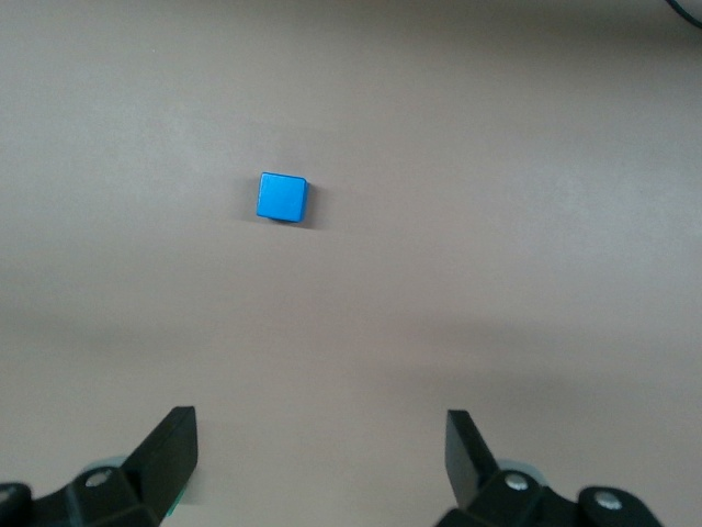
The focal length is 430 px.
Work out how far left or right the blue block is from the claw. Left by 6.7 cm.
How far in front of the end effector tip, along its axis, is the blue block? Approximately 32.7 cm.
